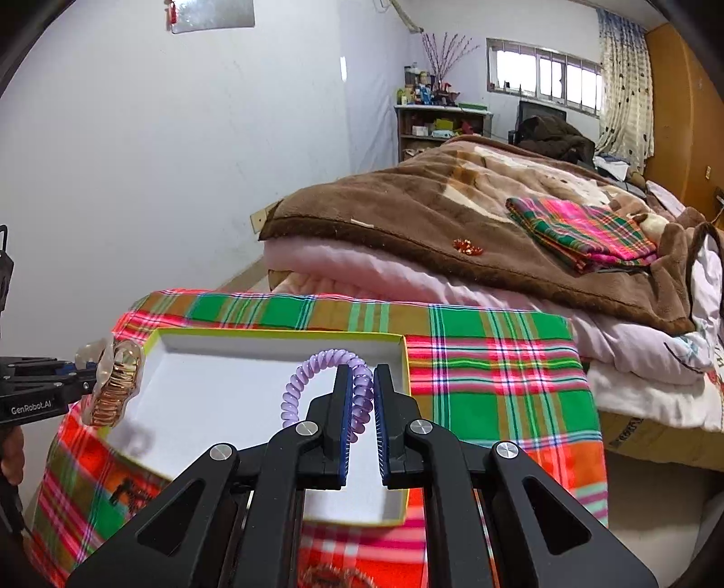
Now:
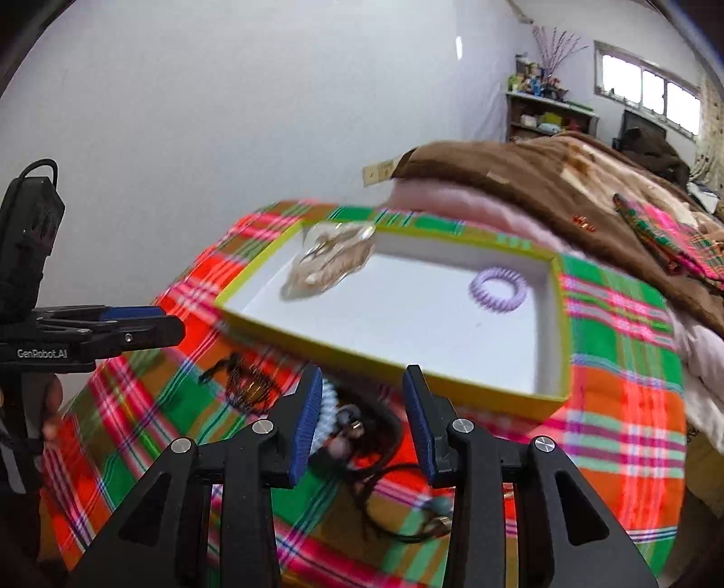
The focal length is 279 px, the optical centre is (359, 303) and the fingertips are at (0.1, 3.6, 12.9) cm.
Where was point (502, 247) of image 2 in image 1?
[344, 334]
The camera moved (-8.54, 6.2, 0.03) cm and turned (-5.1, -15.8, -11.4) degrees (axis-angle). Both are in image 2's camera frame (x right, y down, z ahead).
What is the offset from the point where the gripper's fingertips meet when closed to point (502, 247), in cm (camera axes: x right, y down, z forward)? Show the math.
Same point in image 1: (344, 334)
Lens distortion: too large to triangulate
Depth ≈ 23.4 cm
Right of the camera ≈ 13.4 cm
Down from the camera ≈ -5.3 cm
From the fingertips = (right, down, depth) − fingertips = (13.4, -5.3, 23.4) − (0.1, 3.6, 12.9) = (13.3, -8.9, 10.5) cm
Is that point where the fingertips would close? no
